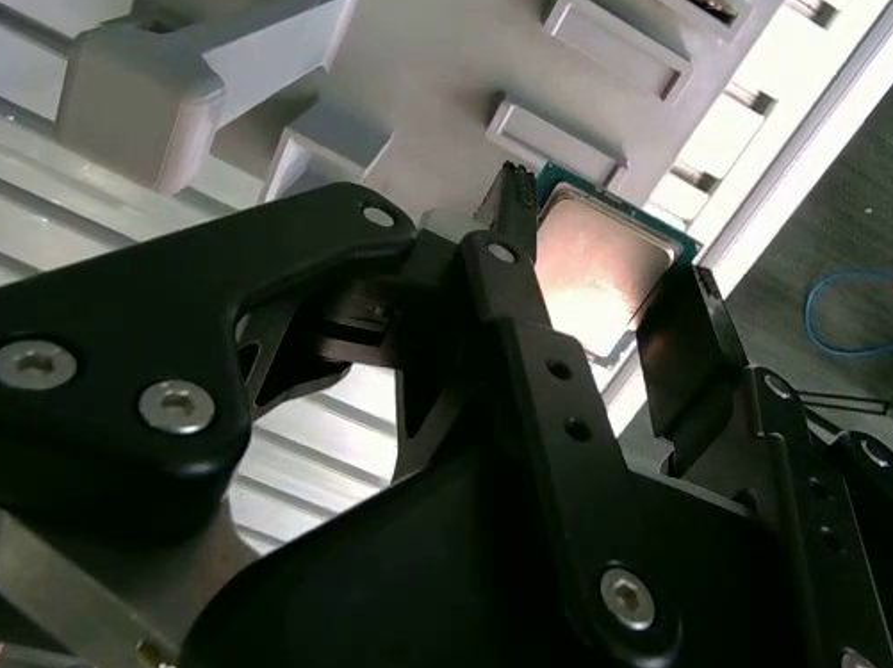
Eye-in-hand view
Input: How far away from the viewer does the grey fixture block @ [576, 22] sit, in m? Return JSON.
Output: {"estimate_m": 0.262}
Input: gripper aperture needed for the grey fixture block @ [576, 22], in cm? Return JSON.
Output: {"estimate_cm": 1.7}
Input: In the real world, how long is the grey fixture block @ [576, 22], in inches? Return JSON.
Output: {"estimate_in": 2.2}
